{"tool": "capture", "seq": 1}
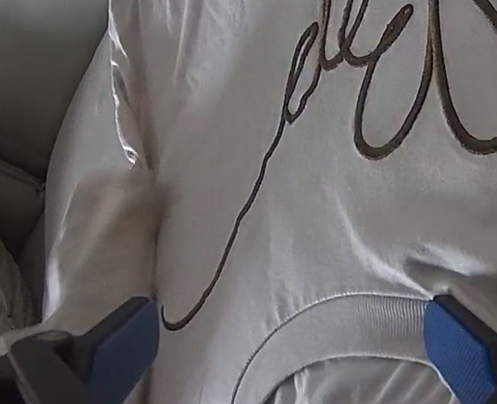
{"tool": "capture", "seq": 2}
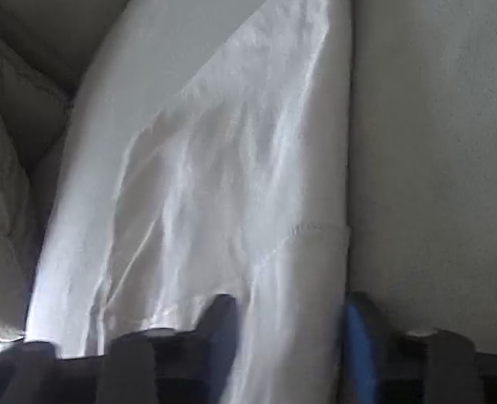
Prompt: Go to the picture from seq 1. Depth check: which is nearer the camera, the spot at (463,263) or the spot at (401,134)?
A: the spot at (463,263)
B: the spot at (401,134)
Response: A

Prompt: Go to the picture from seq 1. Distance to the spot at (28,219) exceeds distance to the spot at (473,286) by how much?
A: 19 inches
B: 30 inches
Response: B

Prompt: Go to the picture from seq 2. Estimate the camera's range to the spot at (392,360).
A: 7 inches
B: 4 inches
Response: B

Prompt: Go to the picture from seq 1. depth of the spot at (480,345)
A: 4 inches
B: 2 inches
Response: A

